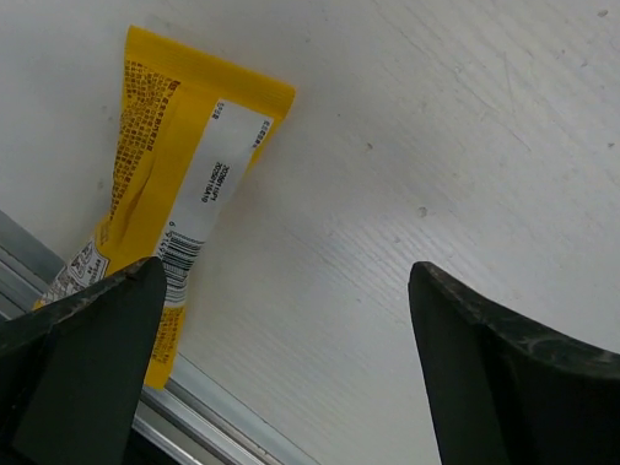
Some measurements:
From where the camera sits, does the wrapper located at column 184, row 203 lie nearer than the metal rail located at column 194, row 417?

yes

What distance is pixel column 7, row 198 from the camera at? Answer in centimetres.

Close to 22.0 cm.

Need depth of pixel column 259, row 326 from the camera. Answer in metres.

Looks like 0.226 m.

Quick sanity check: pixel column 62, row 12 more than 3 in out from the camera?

yes

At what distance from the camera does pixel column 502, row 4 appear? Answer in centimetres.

About 16.8 cm.

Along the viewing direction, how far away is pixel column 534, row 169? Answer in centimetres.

About 18.7 cm.

